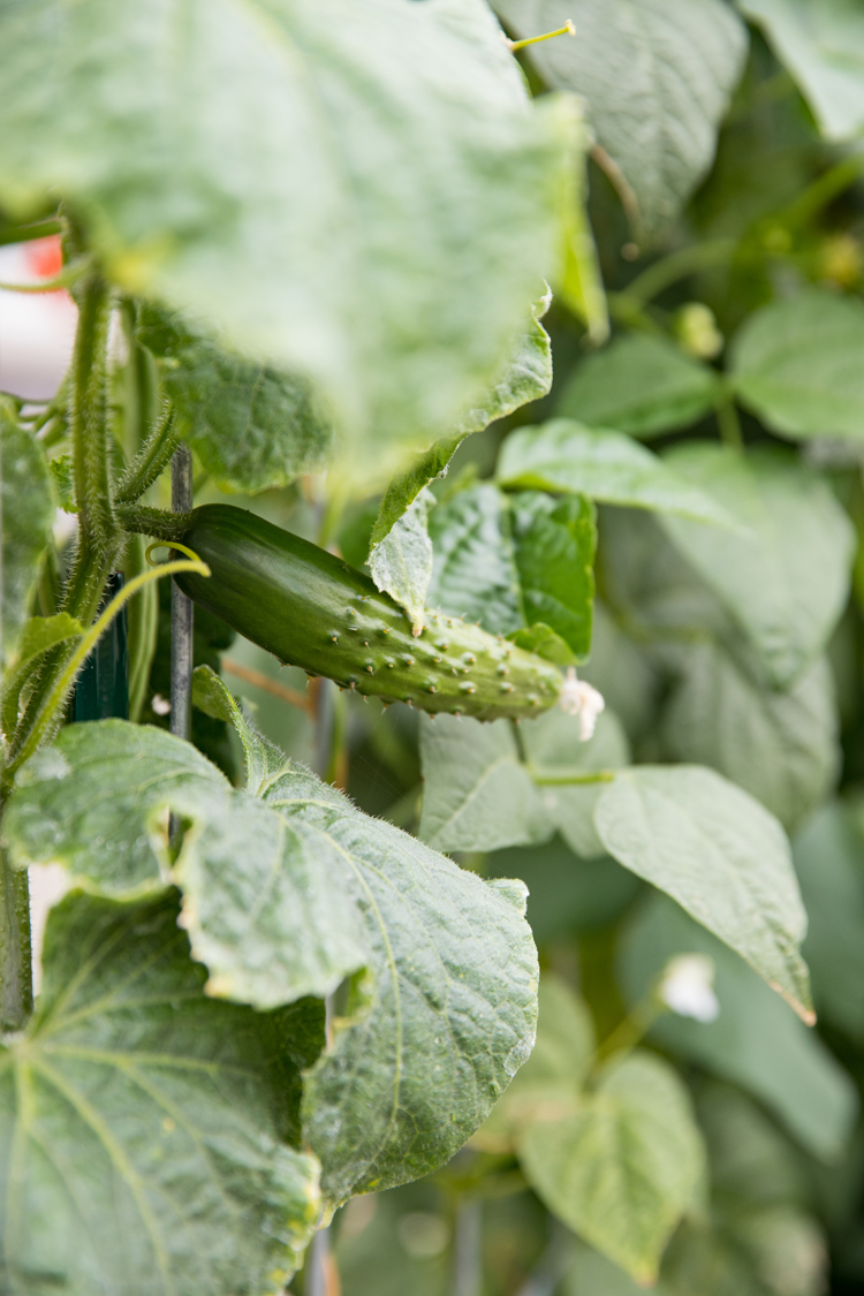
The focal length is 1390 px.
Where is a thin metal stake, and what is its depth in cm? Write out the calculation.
Pixel: (181, 613)
Endpoints: (174, 839), (181, 446)
Span in pixels = √((181 - 174)² + (839 - 446)²) = 393 px
True span ≈ 11.4 cm
Distance = focal length · true span / span in pixels = 1390 · 11.4 / 393 = 40.3 cm
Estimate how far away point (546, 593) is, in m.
0.505
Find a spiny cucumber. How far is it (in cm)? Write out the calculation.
Pixel: (354, 624)
Endpoints: (179, 539), (548, 706)
Span in pixels = √((548 - 179)² + (706 - 539)²) = 405 px
True span ≈ 11.7 cm
Distance = focal length · true span / span in pixels = 1390 · 11.7 / 405 = 40.2 cm
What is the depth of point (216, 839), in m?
0.316
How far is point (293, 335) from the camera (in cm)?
23.8
